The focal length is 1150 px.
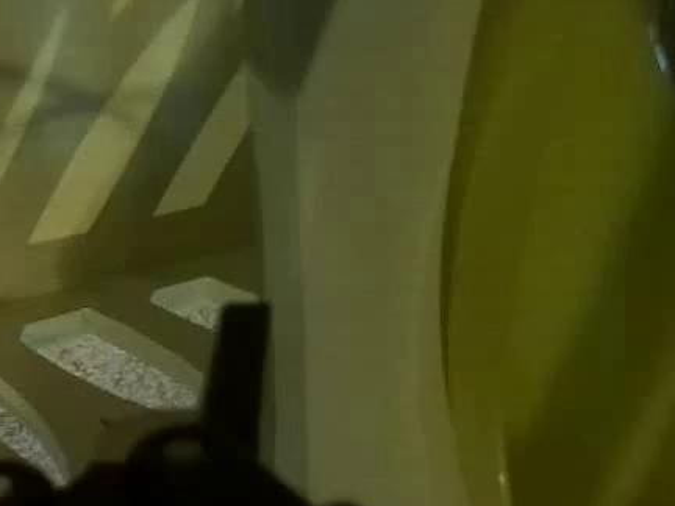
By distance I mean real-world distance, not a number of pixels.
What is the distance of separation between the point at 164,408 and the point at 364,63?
243mm

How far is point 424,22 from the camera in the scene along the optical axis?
0.171m

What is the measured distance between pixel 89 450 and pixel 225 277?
172mm

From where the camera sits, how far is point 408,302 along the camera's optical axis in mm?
184

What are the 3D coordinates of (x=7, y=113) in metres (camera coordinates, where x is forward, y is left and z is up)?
(0.472, 0.137, 0.058)

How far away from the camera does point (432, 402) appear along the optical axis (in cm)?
19.3

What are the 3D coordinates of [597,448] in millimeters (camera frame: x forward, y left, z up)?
(226, -51, -38)

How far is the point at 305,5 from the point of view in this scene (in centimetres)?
15.7

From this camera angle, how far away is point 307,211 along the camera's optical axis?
166 mm

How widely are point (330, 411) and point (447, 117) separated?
0.162 ft

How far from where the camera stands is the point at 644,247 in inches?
8.61

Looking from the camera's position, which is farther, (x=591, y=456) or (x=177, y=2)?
(x=177, y=2)

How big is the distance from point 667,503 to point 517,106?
0.107 meters

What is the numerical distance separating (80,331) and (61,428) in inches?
3.53

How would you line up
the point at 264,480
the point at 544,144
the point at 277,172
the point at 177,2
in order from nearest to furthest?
the point at 264,480 → the point at 277,172 → the point at 544,144 → the point at 177,2

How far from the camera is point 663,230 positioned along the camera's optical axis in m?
0.222

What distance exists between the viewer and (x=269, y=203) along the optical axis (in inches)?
6.67

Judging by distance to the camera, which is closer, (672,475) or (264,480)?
(264,480)

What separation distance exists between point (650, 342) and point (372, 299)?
76mm

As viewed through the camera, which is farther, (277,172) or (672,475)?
(672,475)

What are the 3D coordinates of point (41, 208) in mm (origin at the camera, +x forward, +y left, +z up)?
(493, 128, 19)

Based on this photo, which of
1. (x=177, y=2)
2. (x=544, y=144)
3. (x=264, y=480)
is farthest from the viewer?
(x=177, y=2)

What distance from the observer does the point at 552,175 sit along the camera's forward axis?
0.197m
